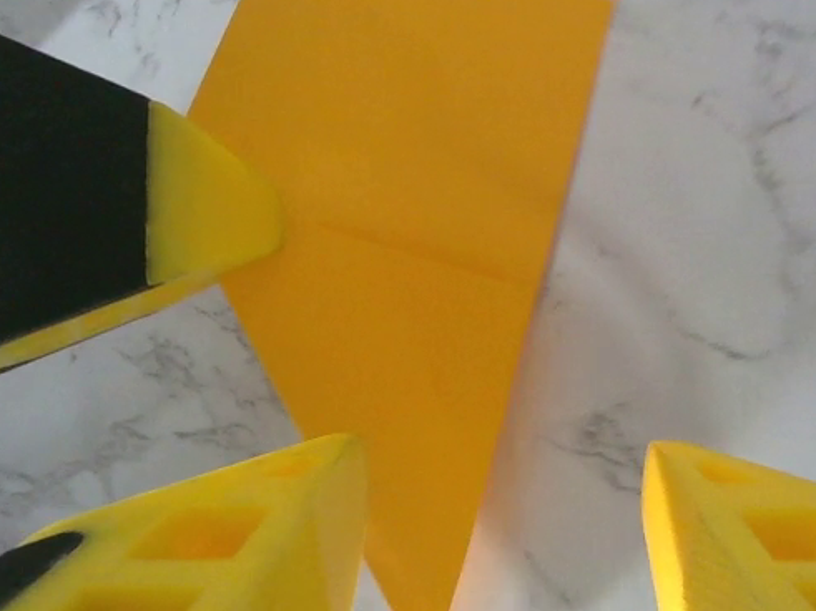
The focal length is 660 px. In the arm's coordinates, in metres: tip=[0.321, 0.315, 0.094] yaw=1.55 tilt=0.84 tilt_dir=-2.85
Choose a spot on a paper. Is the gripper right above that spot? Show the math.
Paper: at (394, 264)
Spot straight below the gripper: (611, 468)
Offset right in the picture ≈ -0.046 m
Offset up in the picture ≈ 0.048 m
Picture right, in the arm's axes = (cos(yaw), sin(yaw)) = (cos(1.55), sin(1.55)) = (0.021, 1.000)
Picture up, in the arm's axes = (-sin(yaw), cos(yaw)) = (-1.000, 0.021)
Move = offset right × picture right + offset up × picture up = -0.046 × (0.021, 1.000) + 0.048 × (-1.000, 0.021) = (-0.049, -0.045) m
New position = tip + move = (0.321, 0.315) + (-0.049, -0.045) = (0.272, 0.270) m
Length of the move = √((-0.049)² + (-0.045)²) = 0.067 m
Lined up (within 0.02 m)? 0.067 ≥ 0.02, so no
